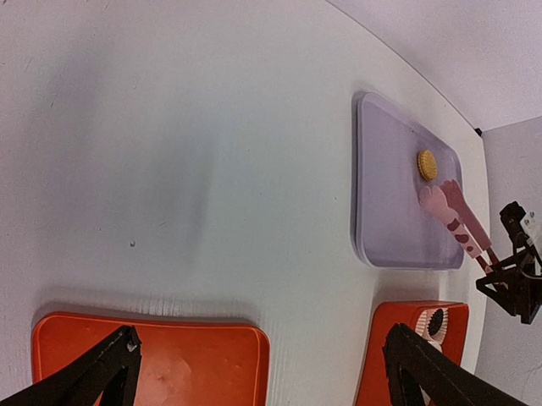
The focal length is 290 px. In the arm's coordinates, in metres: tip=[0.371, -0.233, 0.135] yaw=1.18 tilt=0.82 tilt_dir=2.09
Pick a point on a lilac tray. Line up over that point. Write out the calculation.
Lilac tray: pixel (395, 236)
Where the gripper would land: (168, 293)
Gap right in the image ≈ 0.273 m
Gap up in the image ≈ 0.046 m
Image right, in the arm's axes = (cos(yaw), sin(yaw)) = (cos(1.18), sin(1.18)) = (0.381, 0.925)
Image up, in the arm's axes = (-sin(yaw), cos(yaw)) = (-0.925, 0.381)
Move = gap right * image right + gap up * image up = 0.273 * (0.381, 0.925) + 0.046 * (-0.925, 0.381) = (0.061, 0.270) m
New position = tip + move = (0.371, -0.233) + (0.061, 0.270) = (0.432, 0.037) m
Length of the move = sqrt(0.061^2 + 0.270^2) = 0.277 m
Lined up to begin with (within 0.02 m)? 0.277 >= 0.02, so no
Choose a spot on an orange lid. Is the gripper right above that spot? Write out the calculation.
Orange lid: pixel (198, 364)
Where the gripper would land: (168, 293)
Gap right in the image ≈ 0.022 m
Gap up in the image ≈ -0.060 m
Image right, in the arm's axes = (cos(yaw), sin(yaw)) = (cos(1.18), sin(1.18)) = (0.381, 0.925)
Image up, in the arm's axes = (-sin(yaw), cos(yaw)) = (-0.925, 0.381)
Move = gap right * image right + gap up * image up = 0.022 * (0.381, 0.925) + (-0.060) * (-0.925, 0.381) = (0.064, -0.003) m
New position = tip + move = (0.371, -0.233) + (0.064, -0.003) = (0.435, -0.236) m
Length of the move = sqrt(0.064^2 + (-0.003)^2) = 0.064 m
Lined up (within 0.02 m)? 0.064 >= 0.02, so no
